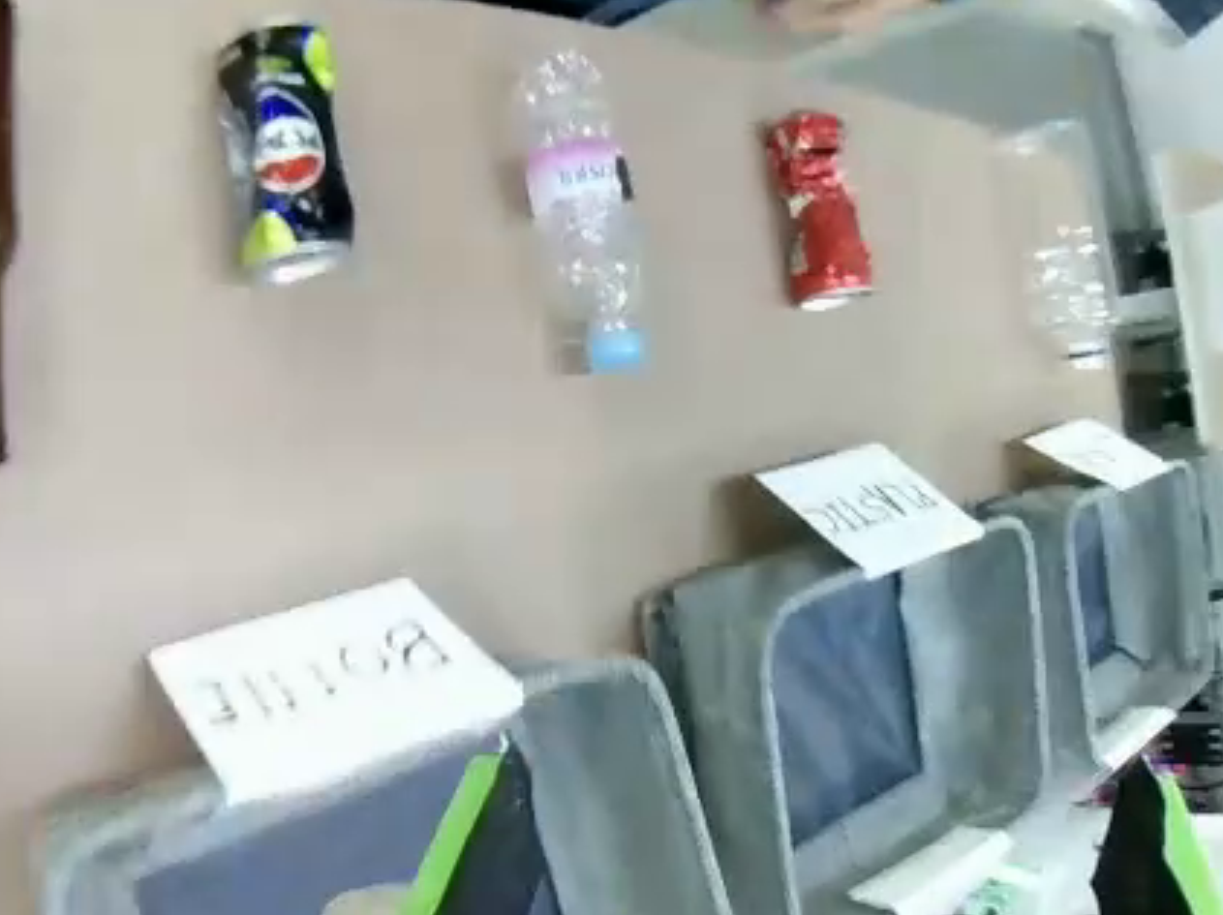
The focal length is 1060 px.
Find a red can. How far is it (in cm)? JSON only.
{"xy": [832, 265], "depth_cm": 67.7}
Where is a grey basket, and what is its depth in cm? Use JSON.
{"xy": [965, 599], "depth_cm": 75.4}
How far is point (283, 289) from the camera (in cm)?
44.8
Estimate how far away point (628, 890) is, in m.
0.532
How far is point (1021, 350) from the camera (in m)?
0.927
